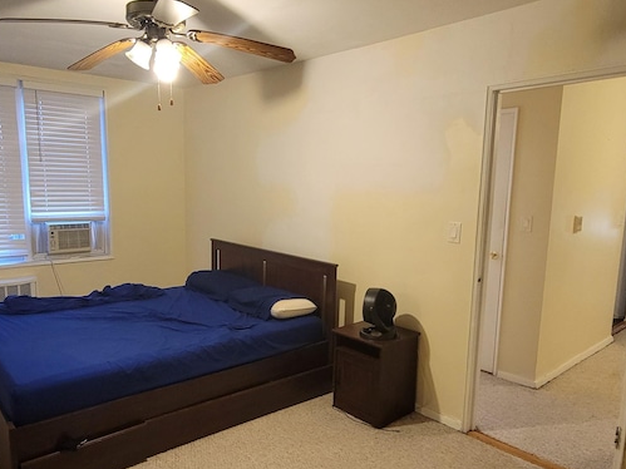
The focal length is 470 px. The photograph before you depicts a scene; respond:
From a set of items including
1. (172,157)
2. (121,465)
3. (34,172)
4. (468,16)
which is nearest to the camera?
(121,465)

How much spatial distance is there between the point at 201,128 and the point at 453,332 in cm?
327

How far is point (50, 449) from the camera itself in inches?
83.4

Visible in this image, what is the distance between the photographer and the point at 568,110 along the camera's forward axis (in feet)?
11.8

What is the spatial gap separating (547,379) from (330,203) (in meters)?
2.22

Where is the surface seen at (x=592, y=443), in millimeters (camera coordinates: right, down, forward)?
(1675, 1258, 2883)

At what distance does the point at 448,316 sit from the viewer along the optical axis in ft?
9.80

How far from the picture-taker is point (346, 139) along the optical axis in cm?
349

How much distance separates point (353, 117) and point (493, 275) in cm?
172

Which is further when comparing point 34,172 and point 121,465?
point 34,172

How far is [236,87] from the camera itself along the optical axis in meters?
4.41

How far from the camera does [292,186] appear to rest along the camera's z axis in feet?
13.0

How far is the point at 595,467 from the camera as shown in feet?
8.63

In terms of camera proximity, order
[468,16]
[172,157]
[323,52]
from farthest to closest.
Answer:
[172,157]
[323,52]
[468,16]

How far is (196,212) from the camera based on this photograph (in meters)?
5.07

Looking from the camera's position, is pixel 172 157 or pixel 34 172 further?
pixel 172 157

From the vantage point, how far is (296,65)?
382cm

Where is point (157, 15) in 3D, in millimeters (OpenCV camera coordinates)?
(-737, -1029, 2241)

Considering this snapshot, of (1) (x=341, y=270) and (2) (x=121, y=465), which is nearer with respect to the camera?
(2) (x=121, y=465)

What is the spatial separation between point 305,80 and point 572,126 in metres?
2.01

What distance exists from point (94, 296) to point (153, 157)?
1.85 meters

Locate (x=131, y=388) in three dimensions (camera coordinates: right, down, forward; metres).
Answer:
(-0.97, 0.82, 2.42)

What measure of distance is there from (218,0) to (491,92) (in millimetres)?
1573
